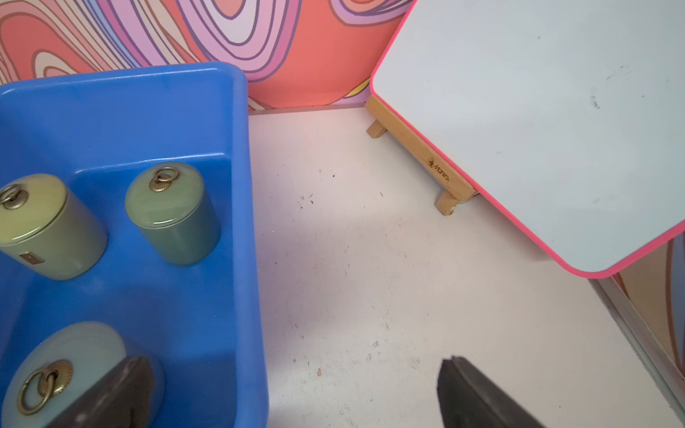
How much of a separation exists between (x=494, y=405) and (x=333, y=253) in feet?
0.961

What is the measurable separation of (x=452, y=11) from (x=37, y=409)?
0.532 meters

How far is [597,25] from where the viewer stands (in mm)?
307

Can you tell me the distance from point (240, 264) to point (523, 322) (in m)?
0.309

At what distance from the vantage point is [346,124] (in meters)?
0.505

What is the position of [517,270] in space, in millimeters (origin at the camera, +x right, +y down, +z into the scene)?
(203, 61, 390)

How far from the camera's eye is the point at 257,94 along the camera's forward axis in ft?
1.693

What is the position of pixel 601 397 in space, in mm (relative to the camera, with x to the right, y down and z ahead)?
(239, 160, 325)

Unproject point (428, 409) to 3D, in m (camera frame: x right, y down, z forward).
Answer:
(0.075, 0.166, 0.294)

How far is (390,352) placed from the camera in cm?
31.6

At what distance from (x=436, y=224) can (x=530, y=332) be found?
0.465 feet

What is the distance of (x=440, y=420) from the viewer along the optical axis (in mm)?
290

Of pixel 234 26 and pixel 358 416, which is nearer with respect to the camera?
pixel 358 416

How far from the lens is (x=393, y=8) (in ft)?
1.530

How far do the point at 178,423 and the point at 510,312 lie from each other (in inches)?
13.79

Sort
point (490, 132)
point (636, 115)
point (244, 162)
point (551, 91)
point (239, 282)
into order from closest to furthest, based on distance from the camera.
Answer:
point (239, 282) < point (244, 162) < point (636, 115) < point (551, 91) < point (490, 132)

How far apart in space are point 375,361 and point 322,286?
0.291 feet

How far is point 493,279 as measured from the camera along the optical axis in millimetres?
378

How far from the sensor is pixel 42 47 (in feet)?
1.269

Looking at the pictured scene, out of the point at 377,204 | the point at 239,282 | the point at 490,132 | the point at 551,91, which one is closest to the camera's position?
the point at 239,282

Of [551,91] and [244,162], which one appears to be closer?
[244,162]

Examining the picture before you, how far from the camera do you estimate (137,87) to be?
341 millimetres

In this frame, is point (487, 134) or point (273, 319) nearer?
point (273, 319)
